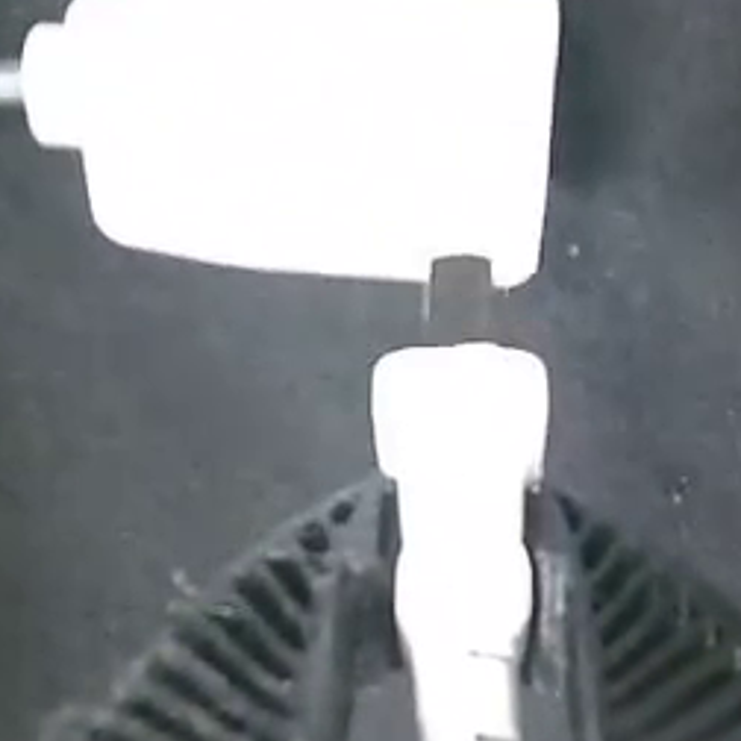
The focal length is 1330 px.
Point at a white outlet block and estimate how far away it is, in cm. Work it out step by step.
Position in the image: (307, 104)
Opposite edges: (20, 89), (551, 129)
Size in the image = sqrt((551 - 20)^2 + (129 - 89)^2) = 533 px
True size: about 5.8 cm
Distance from the camera = focal length * true size / size in the image = 1330 * 5.8 / 533 = 14.5 cm
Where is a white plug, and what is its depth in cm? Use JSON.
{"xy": [463, 439], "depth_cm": 12.3}
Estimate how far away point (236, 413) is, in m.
0.179
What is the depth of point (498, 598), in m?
0.122
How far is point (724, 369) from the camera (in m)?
0.173
